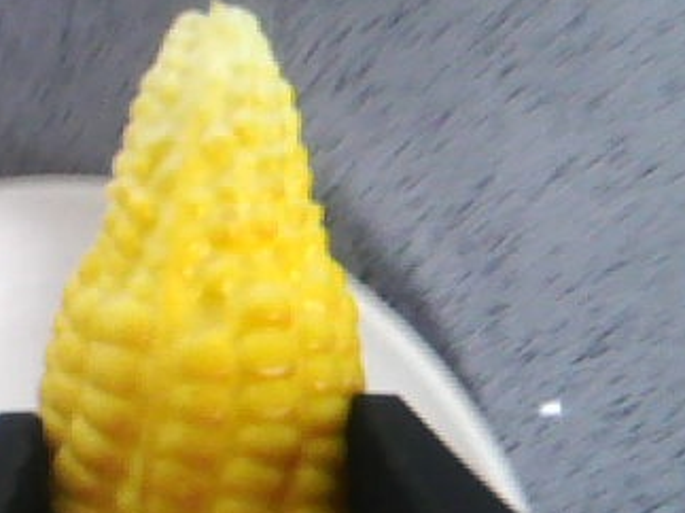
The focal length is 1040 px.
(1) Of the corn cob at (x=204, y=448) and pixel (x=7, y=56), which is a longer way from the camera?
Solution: Comparing pixel (x=7, y=56) and the corn cob at (x=204, y=448), the more distant object is pixel (x=7, y=56).
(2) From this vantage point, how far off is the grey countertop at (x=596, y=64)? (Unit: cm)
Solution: The grey countertop at (x=596, y=64) lies at roughly 25.3 cm from the camera.
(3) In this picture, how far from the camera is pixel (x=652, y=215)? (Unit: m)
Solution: The estimated depth of pixel (x=652, y=215) from the camera is 0.250 m.
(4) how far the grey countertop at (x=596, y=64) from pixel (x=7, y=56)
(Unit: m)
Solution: The actual distance between the grey countertop at (x=596, y=64) and pixel (x=7, y=56) is close to 0.138 m.
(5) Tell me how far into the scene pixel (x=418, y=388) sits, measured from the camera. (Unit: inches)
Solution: Measured from the camera, pixel (x=418, y=388) is 8.4 in away.
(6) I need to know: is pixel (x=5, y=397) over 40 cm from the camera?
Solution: No.
